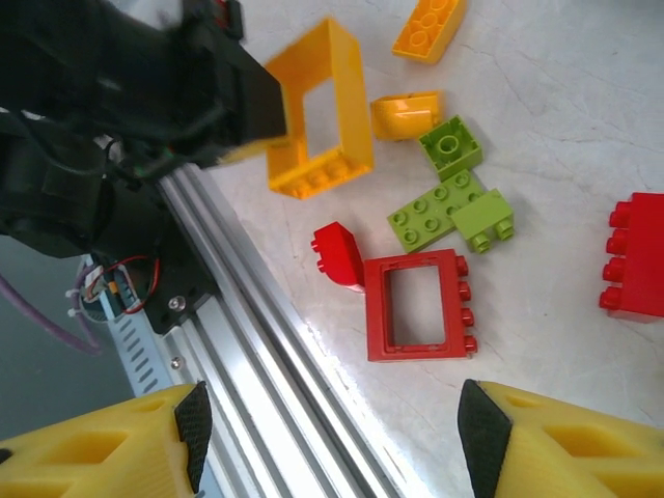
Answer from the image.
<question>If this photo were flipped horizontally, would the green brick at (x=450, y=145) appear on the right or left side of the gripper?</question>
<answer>Left</answer>
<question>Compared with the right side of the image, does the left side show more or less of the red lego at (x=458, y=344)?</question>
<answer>Less</answer>
